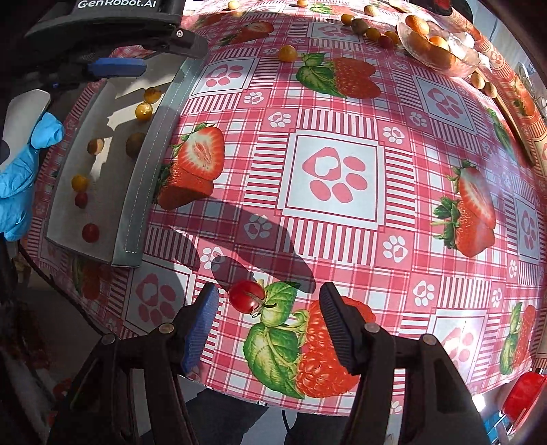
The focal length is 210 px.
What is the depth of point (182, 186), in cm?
16.8
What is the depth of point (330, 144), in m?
0.15
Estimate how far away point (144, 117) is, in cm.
18.5
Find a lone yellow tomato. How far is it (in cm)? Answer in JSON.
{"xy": [287, 53], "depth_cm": 16.1}
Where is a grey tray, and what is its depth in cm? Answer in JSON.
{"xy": [137, 192], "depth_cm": 14.8}
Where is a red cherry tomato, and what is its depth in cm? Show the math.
Location: (247, 296)
Endpoints: (240, 312), (251, 280)
Apparent size = √((251 - 240)² + (312 - 280)²) = 34 px
Actual size ≈ 2.1 cm
Distance from the camera = focal length · actual size / apparent size = 210 · 2.1 / 34 = 13.0 cm
